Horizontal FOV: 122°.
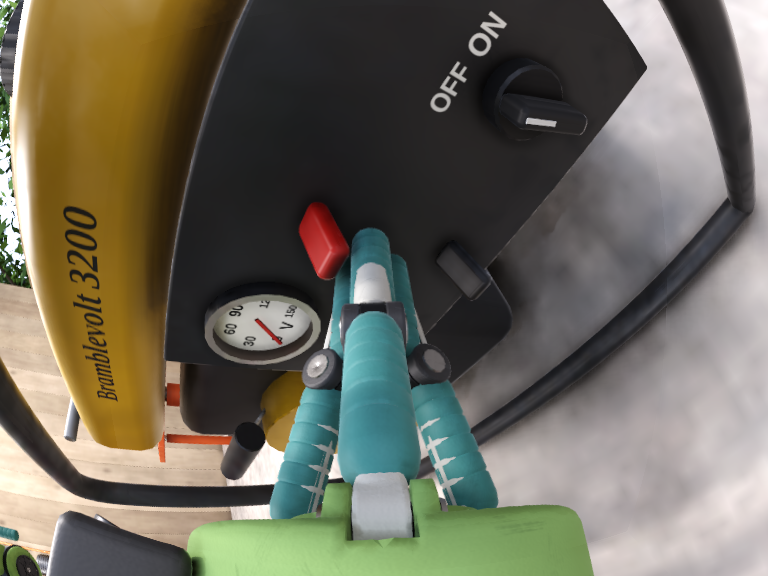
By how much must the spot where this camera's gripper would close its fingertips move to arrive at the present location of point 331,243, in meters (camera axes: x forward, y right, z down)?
(-0.013, -0.013, -0.010)

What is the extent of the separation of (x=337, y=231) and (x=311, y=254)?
0.53 inches

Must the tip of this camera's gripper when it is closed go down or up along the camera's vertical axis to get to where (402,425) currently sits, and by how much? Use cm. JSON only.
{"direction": "down", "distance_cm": 2.7}

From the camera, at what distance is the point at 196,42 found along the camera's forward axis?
3.75 inches

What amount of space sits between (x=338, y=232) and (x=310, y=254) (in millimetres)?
14

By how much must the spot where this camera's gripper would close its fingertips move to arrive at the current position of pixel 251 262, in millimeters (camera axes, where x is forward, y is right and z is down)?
(15, -53, -6)

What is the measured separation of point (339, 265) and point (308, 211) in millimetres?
26

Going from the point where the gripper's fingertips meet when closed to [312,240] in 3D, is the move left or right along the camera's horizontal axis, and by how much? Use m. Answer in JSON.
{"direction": "left", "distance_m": 0.021}

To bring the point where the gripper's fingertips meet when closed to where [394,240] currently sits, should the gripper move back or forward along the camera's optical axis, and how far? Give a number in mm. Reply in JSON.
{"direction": "forward", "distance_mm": 31}

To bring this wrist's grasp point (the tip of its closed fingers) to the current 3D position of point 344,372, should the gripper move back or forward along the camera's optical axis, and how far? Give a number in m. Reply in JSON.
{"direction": "back", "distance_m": 0.061}

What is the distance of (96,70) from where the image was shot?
8.2cm

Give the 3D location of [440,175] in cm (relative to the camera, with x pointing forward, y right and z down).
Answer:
(14.2, 2.3, -4.6)

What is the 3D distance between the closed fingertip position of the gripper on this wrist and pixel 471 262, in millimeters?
56

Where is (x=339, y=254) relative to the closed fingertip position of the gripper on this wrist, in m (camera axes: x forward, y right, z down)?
(-0.013, -0.010, -0.006)

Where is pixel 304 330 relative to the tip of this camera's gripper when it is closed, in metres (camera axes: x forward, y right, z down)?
(0.060, -0.039, 0.028)

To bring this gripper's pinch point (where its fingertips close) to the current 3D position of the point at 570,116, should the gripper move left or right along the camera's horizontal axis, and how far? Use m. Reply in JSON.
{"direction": "right", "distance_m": 0.068}

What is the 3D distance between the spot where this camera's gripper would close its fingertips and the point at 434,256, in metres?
0.057

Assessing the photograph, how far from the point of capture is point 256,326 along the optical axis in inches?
7.02

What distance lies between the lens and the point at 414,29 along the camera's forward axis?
9.4cm

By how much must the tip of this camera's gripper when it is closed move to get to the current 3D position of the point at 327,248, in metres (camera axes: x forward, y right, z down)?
(-0.013, -0.015, -0.009)
